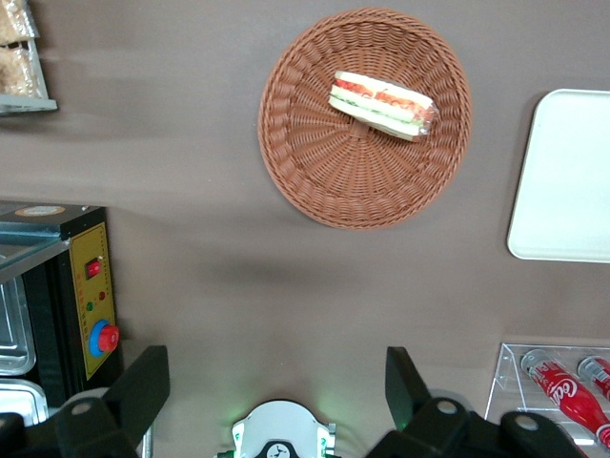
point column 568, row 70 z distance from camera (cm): 53.9
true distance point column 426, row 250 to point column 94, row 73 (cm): 58.0
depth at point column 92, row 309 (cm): 56.4
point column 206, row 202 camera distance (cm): 59.5
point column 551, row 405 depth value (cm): 69.9
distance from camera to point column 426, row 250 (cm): 61.8
